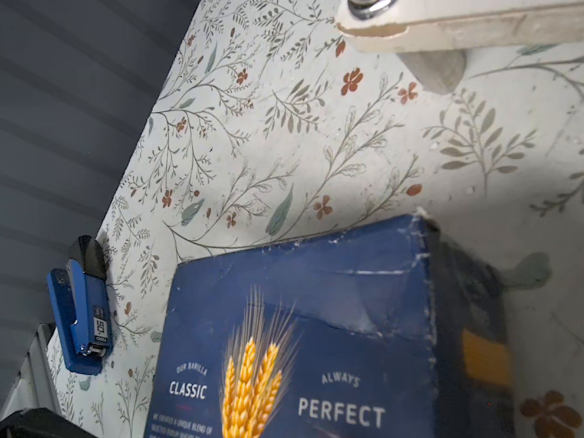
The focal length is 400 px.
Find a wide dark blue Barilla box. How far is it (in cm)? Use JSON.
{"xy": [335, 360], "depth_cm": 12.3}
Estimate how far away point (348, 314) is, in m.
0.124
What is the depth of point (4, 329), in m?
0.524
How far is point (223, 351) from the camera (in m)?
0.161
